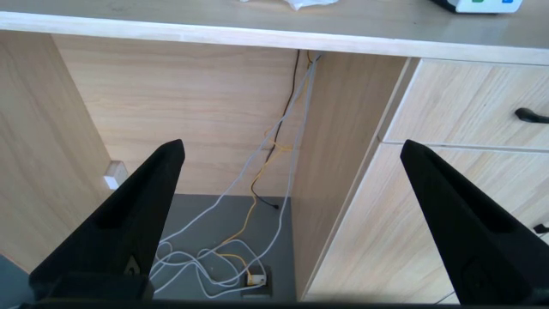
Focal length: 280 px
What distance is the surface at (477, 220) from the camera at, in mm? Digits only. 83
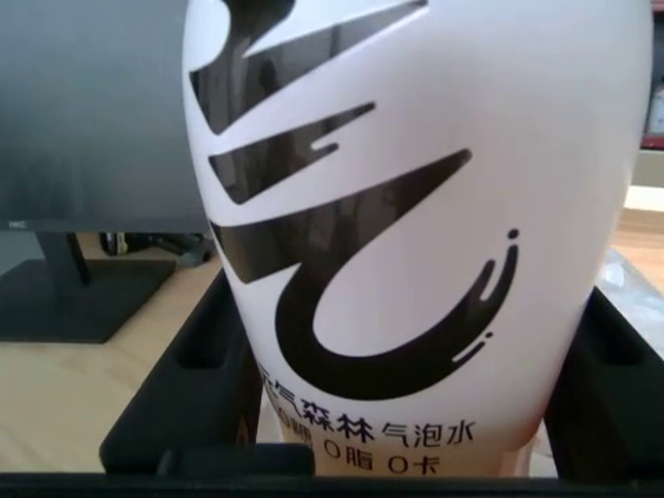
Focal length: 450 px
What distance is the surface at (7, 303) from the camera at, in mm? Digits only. 592
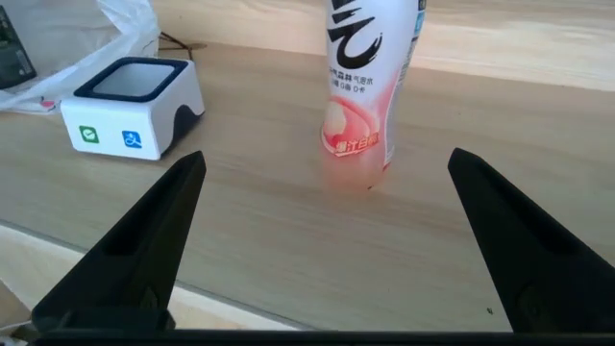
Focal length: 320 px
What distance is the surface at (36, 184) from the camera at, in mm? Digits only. 295
